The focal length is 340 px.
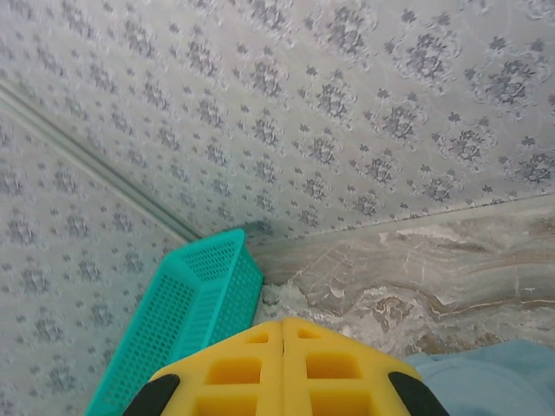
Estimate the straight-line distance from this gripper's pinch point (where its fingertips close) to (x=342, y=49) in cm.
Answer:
34.7

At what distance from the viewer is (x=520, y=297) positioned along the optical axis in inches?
14.22

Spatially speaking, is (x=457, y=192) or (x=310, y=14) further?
(x=457, y=192)

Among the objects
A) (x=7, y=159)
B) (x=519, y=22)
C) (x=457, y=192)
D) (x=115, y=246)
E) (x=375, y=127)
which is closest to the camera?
(x=519, y=22)

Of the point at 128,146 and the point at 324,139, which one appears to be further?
the point at 128,146

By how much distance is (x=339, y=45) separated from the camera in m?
0.36

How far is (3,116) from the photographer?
0.58 m

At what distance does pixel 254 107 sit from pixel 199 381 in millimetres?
434

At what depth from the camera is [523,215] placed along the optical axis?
41.3cm

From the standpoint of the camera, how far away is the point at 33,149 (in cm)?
60.7

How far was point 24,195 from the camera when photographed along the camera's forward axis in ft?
1.91

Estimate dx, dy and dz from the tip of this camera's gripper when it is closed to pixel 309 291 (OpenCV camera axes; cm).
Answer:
(4.9, 10.3, 46.8)

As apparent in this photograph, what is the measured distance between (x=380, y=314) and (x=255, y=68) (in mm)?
357

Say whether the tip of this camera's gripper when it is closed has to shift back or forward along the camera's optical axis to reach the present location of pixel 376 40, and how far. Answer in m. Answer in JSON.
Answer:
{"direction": "forward", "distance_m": 0.252}

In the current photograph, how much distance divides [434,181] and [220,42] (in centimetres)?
33.5

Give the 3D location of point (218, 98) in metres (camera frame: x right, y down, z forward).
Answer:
(-0.084, -0.153, 0.469)

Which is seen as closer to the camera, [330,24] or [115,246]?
[330,24]

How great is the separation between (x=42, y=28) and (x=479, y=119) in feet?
1.90

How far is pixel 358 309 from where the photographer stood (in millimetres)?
479

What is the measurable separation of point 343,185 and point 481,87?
0.752ft

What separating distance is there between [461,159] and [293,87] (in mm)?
231

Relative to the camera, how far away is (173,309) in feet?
2.32

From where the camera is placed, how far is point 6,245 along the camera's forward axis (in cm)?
55.2

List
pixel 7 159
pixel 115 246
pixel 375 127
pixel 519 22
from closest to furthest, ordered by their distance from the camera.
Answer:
pixel 519 22 < pixel 375 127 < pixel 7 159 < pixel 115 246

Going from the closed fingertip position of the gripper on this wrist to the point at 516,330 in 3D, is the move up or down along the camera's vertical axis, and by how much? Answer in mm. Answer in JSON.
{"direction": "down", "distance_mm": 90}

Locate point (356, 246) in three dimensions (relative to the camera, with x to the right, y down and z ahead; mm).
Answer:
(128, 63, 557)

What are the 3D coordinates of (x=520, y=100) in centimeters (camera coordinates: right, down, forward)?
(25.1, -11.3, 34.8)
